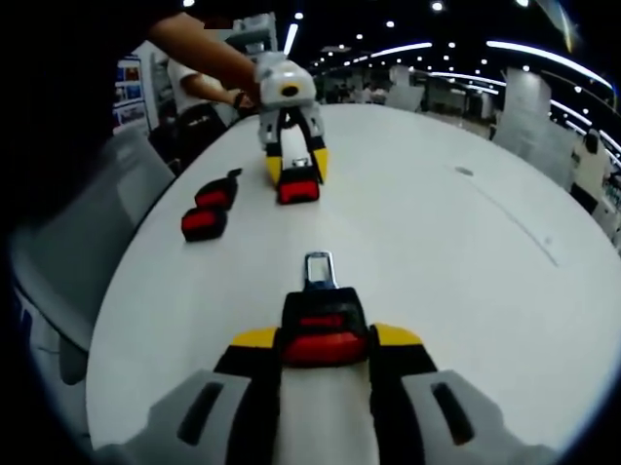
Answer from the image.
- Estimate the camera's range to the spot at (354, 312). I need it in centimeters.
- About 10.7 cm
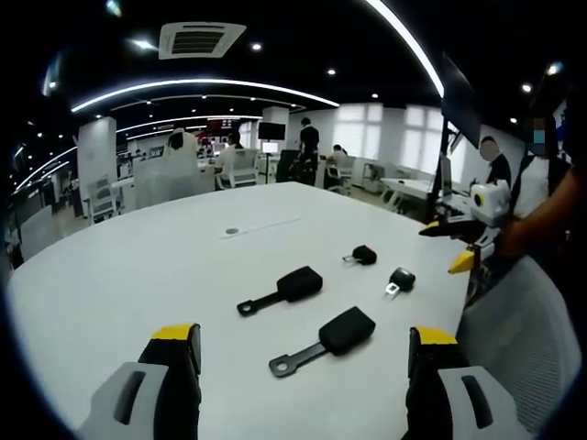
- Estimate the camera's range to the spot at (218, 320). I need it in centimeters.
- About 27.4 cm
